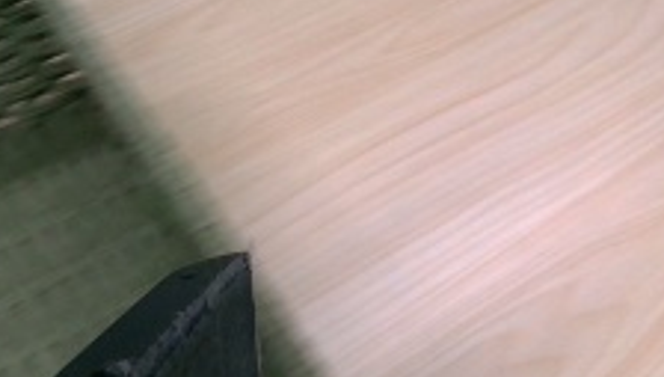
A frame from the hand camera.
What's the distance from my viewpoint to point (x=84, y=135)? Report lengths in cm.
32.3 cm
Tell me which of point (x=363, y=307) and point (x=146, y=322) is more distant from the lens.
point (x=363, y=307)
How distant is point (x=618, y=200) from point (x=96, y=143)? Report lengths in cm.
24.4 cm
Say which is nearer to the lens: point (x=615, y=280) or point (x=96, y=143).
point (x=615, y=280)
So how far away from us is point (x=37, y=316) in this picture? Report lengths in cm.
27.2 cm
